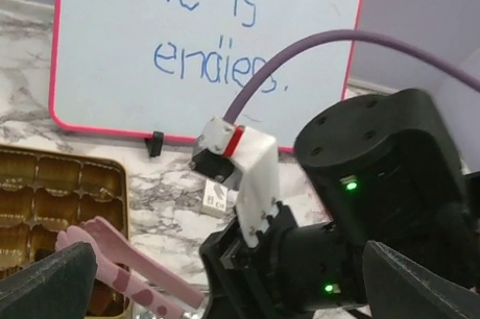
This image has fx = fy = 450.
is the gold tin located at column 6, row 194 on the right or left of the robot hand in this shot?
left
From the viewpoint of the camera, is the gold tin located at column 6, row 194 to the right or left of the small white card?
left
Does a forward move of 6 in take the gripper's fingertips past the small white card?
no
